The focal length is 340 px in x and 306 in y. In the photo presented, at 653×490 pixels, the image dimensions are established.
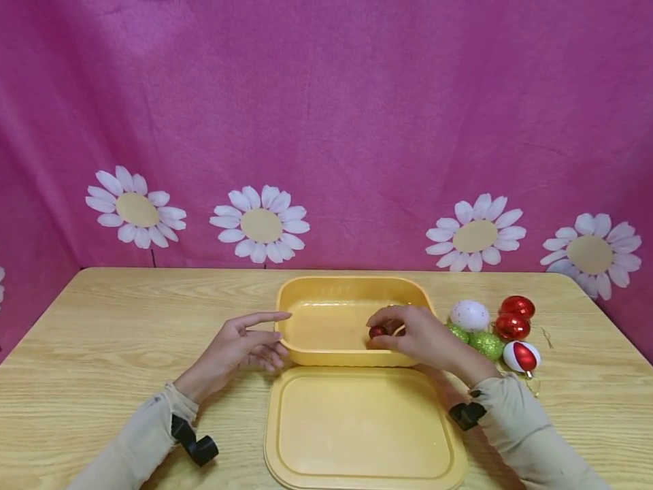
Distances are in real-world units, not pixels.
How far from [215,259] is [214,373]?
303 mm

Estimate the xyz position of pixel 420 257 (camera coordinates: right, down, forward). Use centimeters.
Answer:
(18.4, 2.7, 68.9)

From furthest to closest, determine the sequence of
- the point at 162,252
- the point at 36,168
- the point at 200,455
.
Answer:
the point at 162,252 → the point at 36,168 → the point at 200,455

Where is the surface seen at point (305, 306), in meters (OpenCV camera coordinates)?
(-0.037, 0.118, 0.591)

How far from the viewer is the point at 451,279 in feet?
2.278

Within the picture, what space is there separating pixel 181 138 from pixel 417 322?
44.8 cm

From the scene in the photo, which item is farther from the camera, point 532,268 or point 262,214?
point 532,268

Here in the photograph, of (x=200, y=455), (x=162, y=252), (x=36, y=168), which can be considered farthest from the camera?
(x=162, y=252)

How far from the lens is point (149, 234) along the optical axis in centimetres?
63.1

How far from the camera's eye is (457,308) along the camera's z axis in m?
0.570

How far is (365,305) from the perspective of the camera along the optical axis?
61.7 centimetres

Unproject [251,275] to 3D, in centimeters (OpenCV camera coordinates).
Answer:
(-15.1, 6.9, 67.7)

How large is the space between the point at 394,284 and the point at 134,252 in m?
0.509

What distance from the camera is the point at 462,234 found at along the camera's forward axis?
0.654m

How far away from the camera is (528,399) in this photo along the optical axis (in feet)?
1.236

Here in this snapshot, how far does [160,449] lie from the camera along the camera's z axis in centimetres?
35.3

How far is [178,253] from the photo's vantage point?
661mm

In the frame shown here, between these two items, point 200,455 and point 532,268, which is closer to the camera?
point 200,455

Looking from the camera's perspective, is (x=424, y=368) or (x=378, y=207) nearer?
(x=424, y=368)

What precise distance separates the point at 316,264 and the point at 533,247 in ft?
1.352

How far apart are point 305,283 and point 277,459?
28.0 cm

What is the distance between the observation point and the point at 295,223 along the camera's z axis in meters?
0.625

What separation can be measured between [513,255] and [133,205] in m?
0.724
